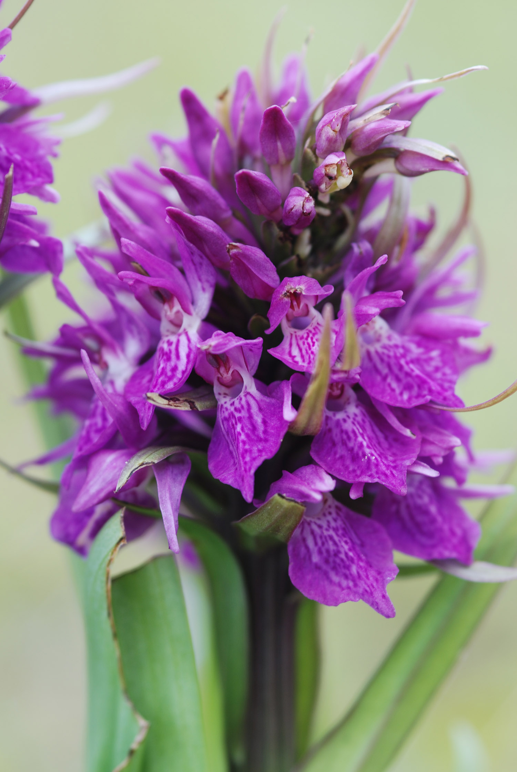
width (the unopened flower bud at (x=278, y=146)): 0.4 cm
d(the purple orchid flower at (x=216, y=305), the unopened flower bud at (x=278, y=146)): 2.0 cm
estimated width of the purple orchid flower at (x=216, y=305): 5.4 cm
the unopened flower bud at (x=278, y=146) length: 1.0 cm
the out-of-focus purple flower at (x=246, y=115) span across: 0.4 cm
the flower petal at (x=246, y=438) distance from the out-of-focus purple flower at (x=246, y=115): 4.4 cm
